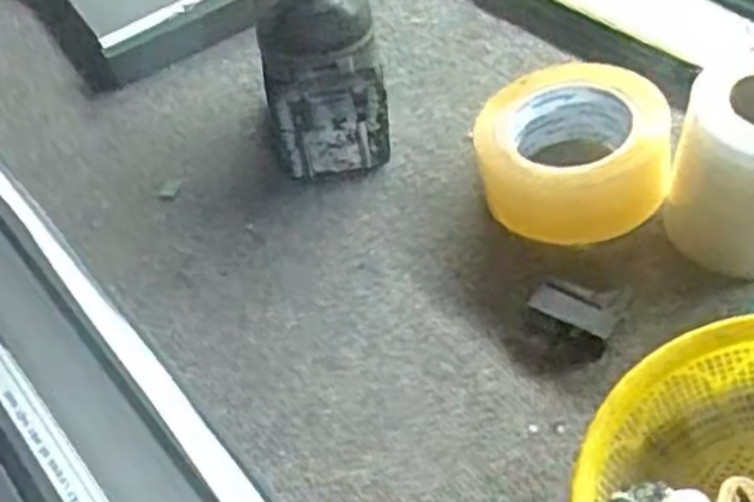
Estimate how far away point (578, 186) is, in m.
0.530
